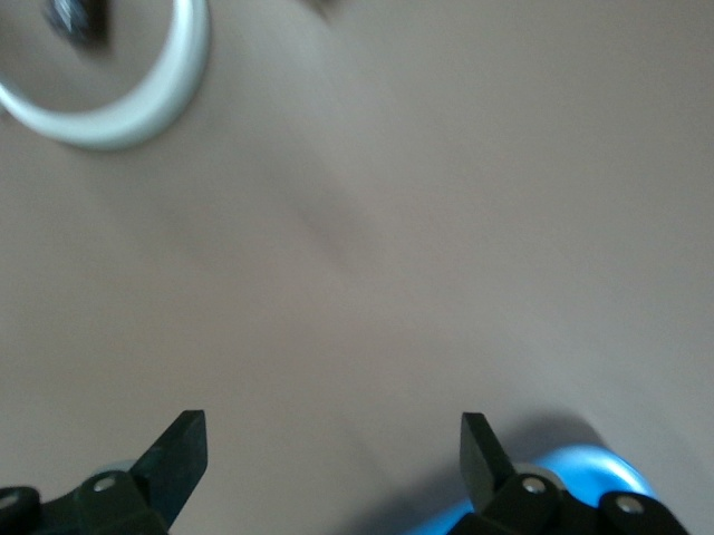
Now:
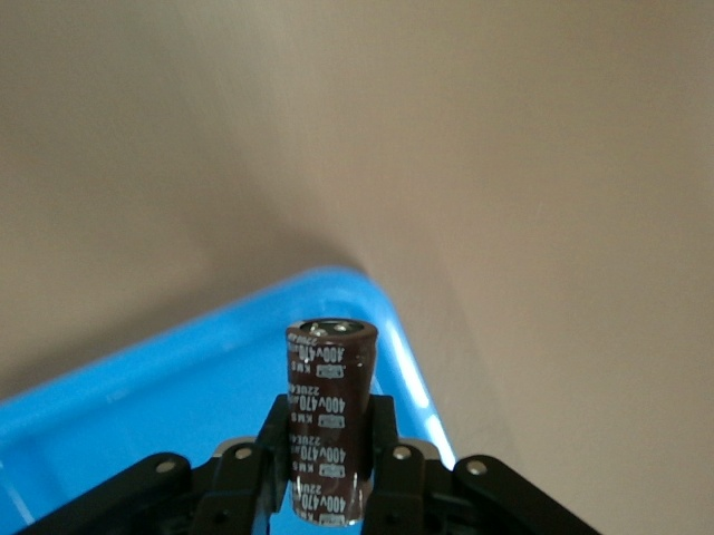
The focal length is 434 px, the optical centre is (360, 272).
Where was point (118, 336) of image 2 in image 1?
[408, 503]
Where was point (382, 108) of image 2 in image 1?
[587, 302]
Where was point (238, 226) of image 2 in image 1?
[485, 412]
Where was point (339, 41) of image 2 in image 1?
[543, 259]
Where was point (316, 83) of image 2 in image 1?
[529, 294]
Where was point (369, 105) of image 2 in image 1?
[576, 302]
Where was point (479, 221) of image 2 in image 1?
[689, 375]
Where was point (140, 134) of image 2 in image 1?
[402, 359]
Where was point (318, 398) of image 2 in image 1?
moved
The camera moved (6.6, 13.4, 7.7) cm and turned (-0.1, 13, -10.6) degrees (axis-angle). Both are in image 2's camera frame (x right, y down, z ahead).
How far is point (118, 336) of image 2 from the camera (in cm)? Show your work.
Match in image 1: (408, 503)
Lens distortion: small
Corrected for the turn = (408, 503) rotated by (0.1, -13, 10.6) degrees = (266, 501)
Parallax in y = 501 - 336 = 165 px
Pixels from centre = 501 - 272 = 229 px
Depth = (focal length * move down - pixels from centre * move ahead) / parallax = (434 * 13.4 - 229 * 7.7) / 165 = (5815.6 - 1763.3) / 165 = 4052.3 / 165 = 24.6 cm
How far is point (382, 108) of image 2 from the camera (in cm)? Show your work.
Match in image 1: (587, 302)
Lens distortion: small
Corrected for the turn = (587, 302) rotated by (0.1, -13, 10.6) degrees = (465, 328)
Parallax in y = 328 - 108 = 220 px
Pixels from centre = 328 - 272 = 56 px
Depth = (focal length * move down - pixels from centre * move ahead) / parallax = (434 * 13.4 - 56 * 7.7) / 220 = (5815.6 - 431.2) / 220 = 5384.4 / 220 = 24.5 cm
